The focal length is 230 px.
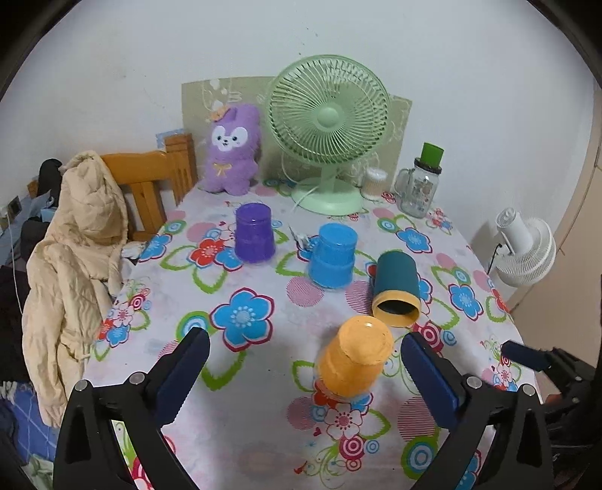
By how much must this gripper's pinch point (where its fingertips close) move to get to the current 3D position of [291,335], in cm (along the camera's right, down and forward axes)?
(-1.5, 5.4, 14.8)

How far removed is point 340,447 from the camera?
0.180 meters

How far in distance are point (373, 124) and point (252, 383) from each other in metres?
0.422

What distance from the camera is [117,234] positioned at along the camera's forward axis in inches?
22.08

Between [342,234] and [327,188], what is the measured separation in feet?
0.816

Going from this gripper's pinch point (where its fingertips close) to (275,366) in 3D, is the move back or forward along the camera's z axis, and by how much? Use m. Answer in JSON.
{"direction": "forward", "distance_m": 0.115}

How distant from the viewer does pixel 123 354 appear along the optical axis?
0.217 m

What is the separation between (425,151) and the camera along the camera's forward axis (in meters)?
0.437

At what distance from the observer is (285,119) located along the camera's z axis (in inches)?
13.47

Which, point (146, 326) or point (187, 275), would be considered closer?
point (146, 326)

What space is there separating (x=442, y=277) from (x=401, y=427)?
286 mm

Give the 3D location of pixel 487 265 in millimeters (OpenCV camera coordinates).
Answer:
(674, 8, 651)

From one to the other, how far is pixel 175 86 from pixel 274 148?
1.109 ft

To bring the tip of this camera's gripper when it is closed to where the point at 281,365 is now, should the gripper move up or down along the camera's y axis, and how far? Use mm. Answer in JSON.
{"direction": "down", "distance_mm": 82}

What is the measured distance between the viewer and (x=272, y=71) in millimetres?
409

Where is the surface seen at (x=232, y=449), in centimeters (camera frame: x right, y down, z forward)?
(-7.2, 18.6, 16.8)

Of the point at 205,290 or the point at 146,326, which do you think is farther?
the point at 205,290

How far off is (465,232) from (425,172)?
0.451m

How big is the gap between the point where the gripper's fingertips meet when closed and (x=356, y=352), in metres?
0.080

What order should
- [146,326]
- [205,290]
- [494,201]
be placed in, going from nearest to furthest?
[146,326], [205,290], [494,201]

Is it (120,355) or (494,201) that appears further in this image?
(494,201)

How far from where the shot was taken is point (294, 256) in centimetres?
38.4

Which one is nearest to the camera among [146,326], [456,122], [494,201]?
[146,326]

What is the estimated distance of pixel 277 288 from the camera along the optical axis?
330 mm

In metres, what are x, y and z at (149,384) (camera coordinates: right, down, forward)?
(-0.055, 0.043, 0.061)

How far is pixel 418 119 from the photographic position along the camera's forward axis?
0.481m

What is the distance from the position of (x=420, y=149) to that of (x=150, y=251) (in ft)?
2.329
